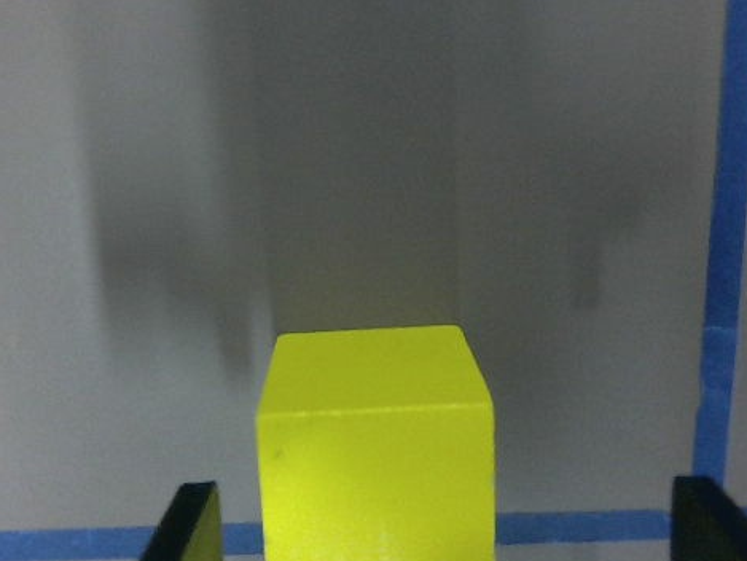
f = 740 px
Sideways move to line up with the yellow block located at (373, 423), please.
Left by 14 mm.

